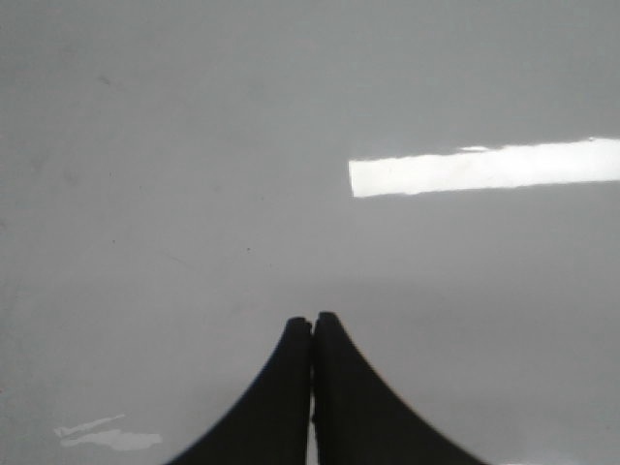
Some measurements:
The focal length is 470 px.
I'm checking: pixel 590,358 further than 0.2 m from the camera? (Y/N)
Y
